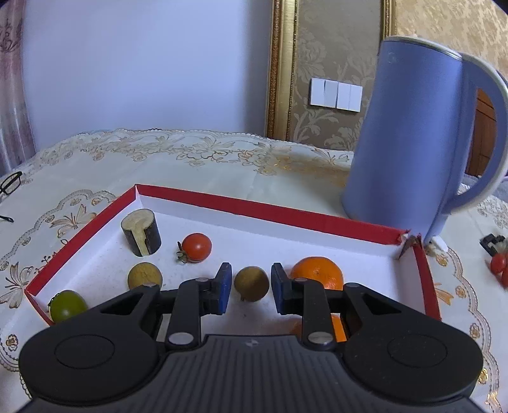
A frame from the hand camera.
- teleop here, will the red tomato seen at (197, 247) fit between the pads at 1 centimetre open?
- No.
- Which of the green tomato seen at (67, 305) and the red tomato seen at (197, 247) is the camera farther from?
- The red tomato.
